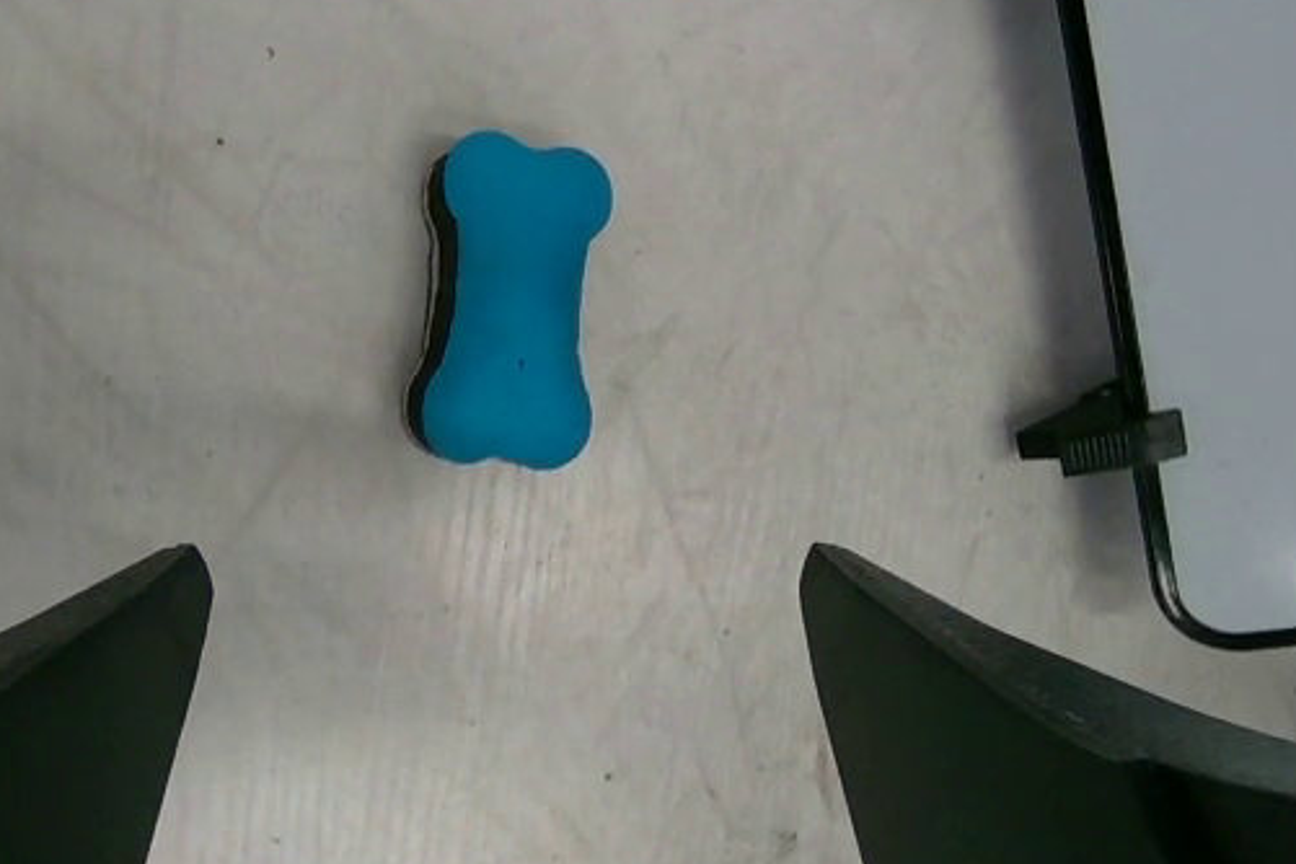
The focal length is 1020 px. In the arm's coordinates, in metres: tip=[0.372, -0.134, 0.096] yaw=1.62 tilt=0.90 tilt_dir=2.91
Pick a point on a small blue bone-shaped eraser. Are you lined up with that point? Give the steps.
Small blue bone-shaped eraser: pixel (508, 296)
Where the gripper would land, going straight down: (382, 518)
Gap right in the image ≈ 0.023 m
Gap up in the image ≈ 0.048 m
Image right, in the arm's axes = (cos(yaw), sin(yaw)) = (cos(1.62), sin(1.62)) = (-0.049, 0.999)
Image up, in the arm's axes = (-sin(yaw), cos(yaw)) = (-0.999, -0.049)
Move = gap right * image right + gap up * image up = 0.023 * (-0.049, 0.999) + 0.048 * (-0.999, -0.049) = (-0.049, 0.021) m
New position = tip + move = (0.372, -0.134) + (-0.049, 0.021) = (0.323, -0.113) m
Distance to move = sqrt((-0.049)^2 + 0.021^2) = 0.053 m
Lined up (within 0.02 m)? 0.053 >= 0.02, so no
